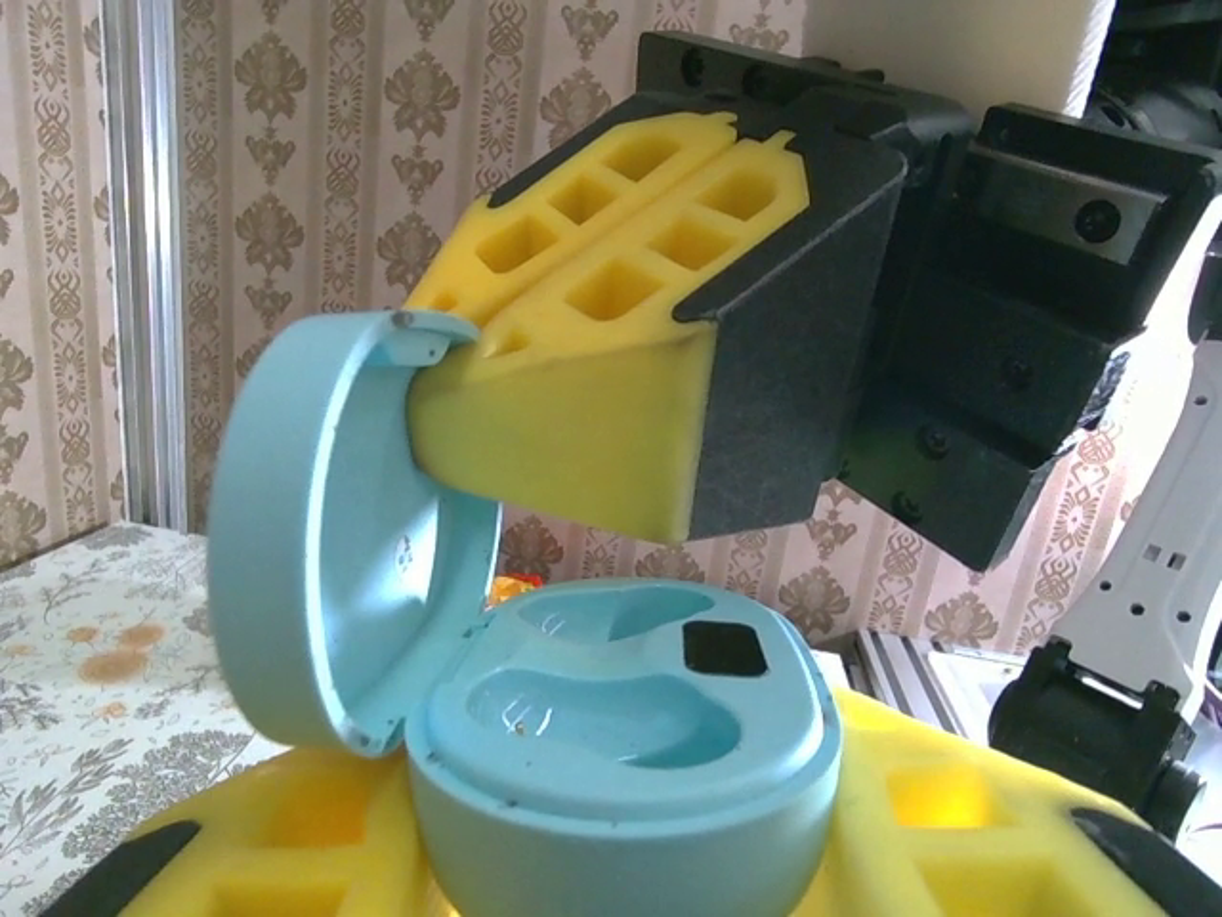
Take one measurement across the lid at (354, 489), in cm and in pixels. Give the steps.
True span ~ 4.0 cm
Endpoints: (354, 316), (354, 749)
Span in pixels = 749 - 316 = 433 px
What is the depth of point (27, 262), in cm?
60.5
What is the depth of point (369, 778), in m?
0.074
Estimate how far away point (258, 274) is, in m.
0.711
